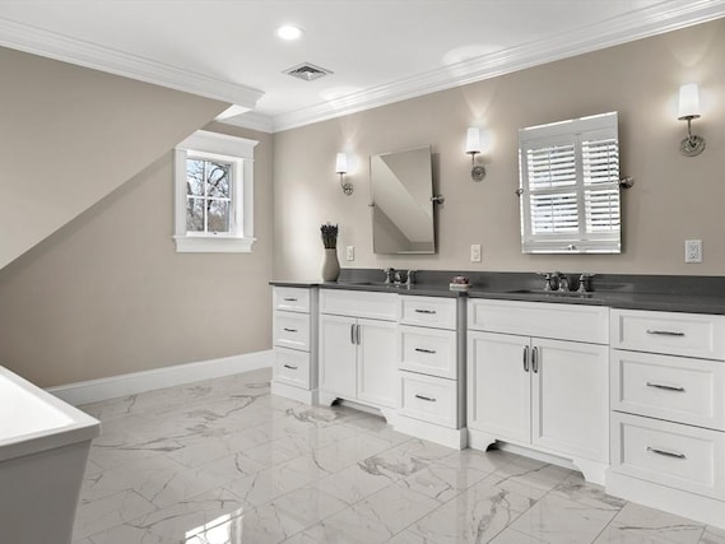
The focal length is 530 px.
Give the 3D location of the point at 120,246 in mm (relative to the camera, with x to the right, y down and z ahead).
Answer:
(-1915, -202, 4223)

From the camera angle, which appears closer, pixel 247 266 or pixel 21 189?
pixel 21 189

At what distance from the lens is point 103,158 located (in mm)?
3546

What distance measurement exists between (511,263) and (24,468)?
285 cm

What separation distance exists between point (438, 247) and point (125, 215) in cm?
249

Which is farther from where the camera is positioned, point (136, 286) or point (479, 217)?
point (136, 286)

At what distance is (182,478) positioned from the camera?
2676 millimetres

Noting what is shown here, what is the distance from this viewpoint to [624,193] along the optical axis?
9.85 ft

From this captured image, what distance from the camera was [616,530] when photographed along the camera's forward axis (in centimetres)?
216

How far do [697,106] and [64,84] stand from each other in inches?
145

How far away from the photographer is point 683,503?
2266 mm

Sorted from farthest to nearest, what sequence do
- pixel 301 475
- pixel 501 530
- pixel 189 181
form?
pixel 189 181, pixel 301 475, pixel 501 530

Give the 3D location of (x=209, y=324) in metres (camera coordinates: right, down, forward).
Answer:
(-1.39, 0.47, 4.85)

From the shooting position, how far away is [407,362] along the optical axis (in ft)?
10.9

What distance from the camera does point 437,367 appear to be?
10.4 ft

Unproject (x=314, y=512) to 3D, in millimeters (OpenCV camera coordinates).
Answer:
(-211, 1051, 2322)

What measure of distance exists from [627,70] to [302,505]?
9.43 ft

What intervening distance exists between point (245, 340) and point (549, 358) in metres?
3.19

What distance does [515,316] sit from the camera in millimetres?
2868

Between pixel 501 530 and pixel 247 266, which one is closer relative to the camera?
pixel 501 530

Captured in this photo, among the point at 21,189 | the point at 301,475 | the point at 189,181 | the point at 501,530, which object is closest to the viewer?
the point at 501,530

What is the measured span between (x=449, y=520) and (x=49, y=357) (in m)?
3.10

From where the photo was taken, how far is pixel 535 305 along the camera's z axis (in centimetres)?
278
